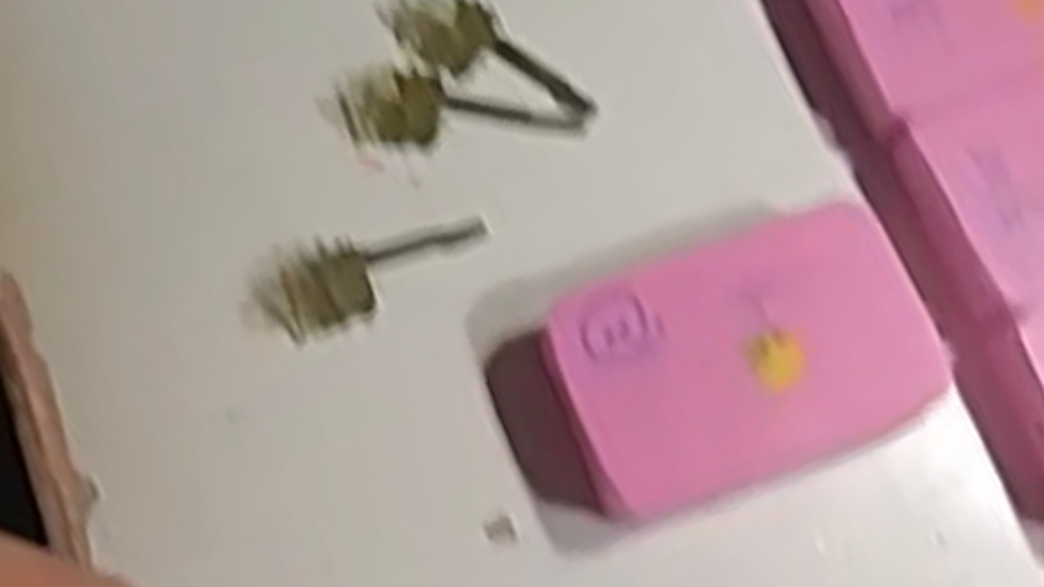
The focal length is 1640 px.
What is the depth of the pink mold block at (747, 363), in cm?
32.9
